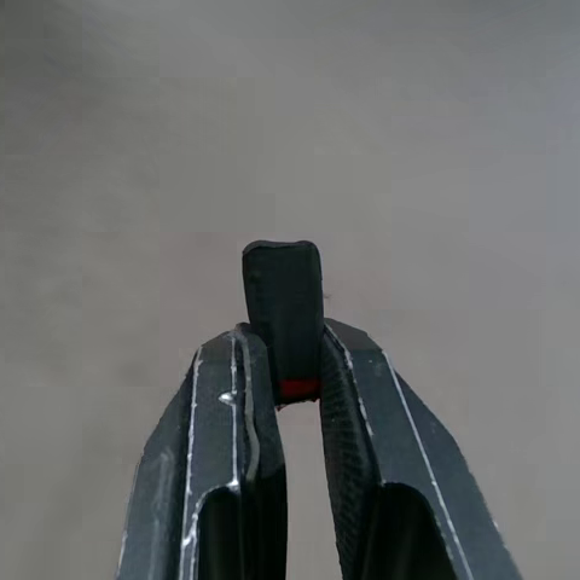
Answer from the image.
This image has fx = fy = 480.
Question: What's the overall length of the dark marker? Use centimeters. Answer in JSON.
Answer: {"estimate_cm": 3}

Question: Estimate depth: the dark marker. Use centimeters. Answer in JSON.
Answer: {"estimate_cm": 9}

